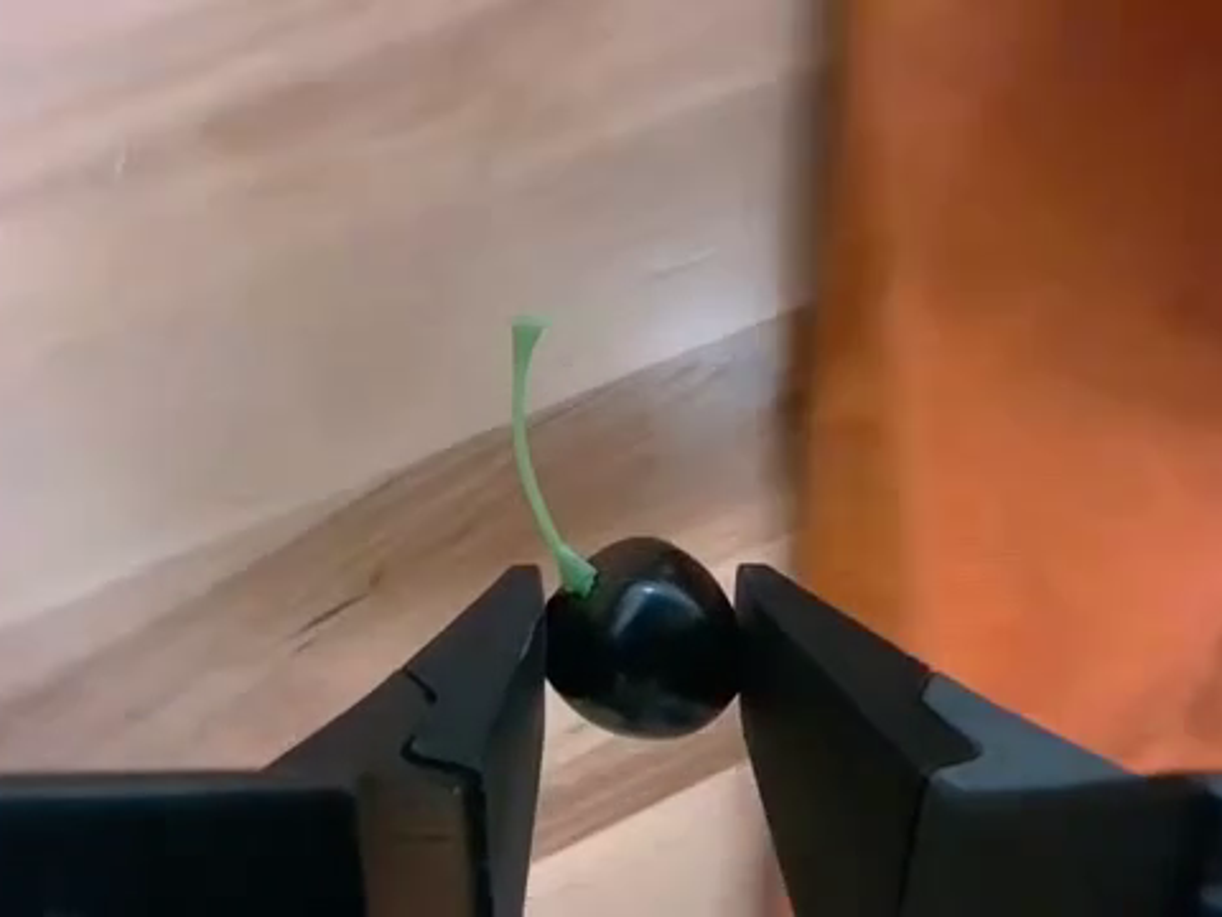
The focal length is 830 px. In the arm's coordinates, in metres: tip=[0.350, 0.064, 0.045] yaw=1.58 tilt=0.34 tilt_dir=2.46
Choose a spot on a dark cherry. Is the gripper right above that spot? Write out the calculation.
Dark cherry: pixel (637, 638)
Where the gripper would land: (654, 609)
Error right in the picture ≈ -0.006 m
Error up in the picture ≈ 0.000 m
Picture right, in the arm's axes = (cos(yaw), sin(yaw)) = (cos(1.58), sin(1.58)) = (-0.009, 1.000)
Picture up, in the arm's axes = (-sin(yaw), cos(yaw)) = (-1.000, -0.009)
Move = error right × picture right + error up × picture up = -0.006 × (-0.009, 1.000) + 0.000 × (-1.000, -0.009) = (0.000, -0.006) m
Target = tip + move = (0.350, 0.064) + (0.000, -0.006) = (0.350, 0.058) m
Length of the move = √(0.000² + (-0.006)²) = 0.006 m
Lined up (within 0.02 m)? 0.006 < 0.02, so yes
